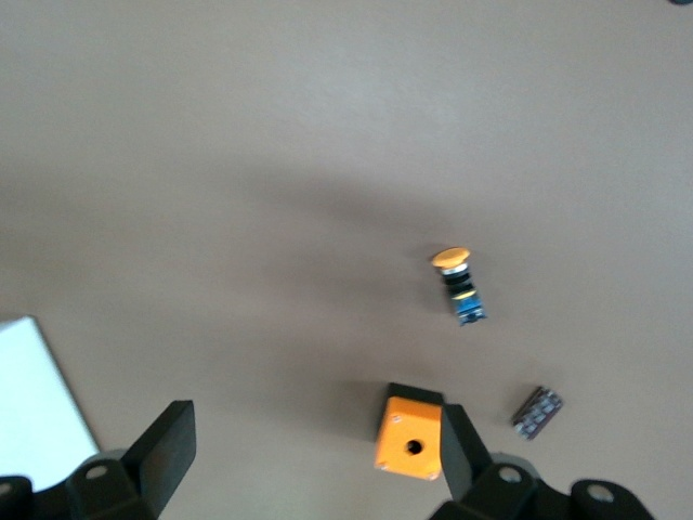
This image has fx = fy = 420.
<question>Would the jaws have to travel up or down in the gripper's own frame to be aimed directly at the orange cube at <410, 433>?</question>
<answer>down</answer>
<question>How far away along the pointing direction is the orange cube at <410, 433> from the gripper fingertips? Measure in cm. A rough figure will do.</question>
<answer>approx. 28 centimetres</answer>
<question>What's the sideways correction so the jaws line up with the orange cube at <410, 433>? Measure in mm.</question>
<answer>right by 82 millimetres</answer>
